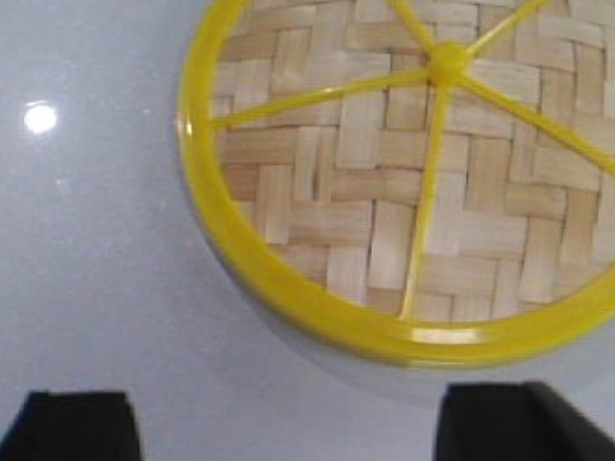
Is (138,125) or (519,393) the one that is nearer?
(519,393)

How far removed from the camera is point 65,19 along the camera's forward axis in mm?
422

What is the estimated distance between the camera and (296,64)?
0.382 meters

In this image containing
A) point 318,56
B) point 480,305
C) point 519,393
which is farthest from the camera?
point 318,56

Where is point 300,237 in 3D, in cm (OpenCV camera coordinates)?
(-0.3, 0.3, 35.9)

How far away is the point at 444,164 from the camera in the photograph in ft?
1.182

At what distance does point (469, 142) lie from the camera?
36.3cm

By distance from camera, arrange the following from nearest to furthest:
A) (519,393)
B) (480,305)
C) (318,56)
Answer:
(519,393), (480,305), (318,56)

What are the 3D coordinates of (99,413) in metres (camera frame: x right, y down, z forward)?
(-0.024, 0.021, 0.104)

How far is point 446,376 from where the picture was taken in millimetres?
367

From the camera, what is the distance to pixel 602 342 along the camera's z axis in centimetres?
37.4

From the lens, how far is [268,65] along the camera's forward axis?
0.385 m

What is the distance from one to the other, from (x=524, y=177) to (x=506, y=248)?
0.096 feet

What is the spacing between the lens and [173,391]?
36.0 centimetres

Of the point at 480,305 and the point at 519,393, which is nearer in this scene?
the point at 519,393

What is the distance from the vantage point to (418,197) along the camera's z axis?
0.357 metres

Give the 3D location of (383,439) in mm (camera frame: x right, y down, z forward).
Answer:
(29, 80, 357)

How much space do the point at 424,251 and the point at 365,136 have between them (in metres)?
0.052

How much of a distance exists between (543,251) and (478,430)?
0.265m

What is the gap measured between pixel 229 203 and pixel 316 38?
0.081 meters

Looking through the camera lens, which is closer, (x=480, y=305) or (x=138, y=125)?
(x=480, y=305)

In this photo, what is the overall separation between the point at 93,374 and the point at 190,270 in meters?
0.057

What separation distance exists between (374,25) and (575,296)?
0.446ft
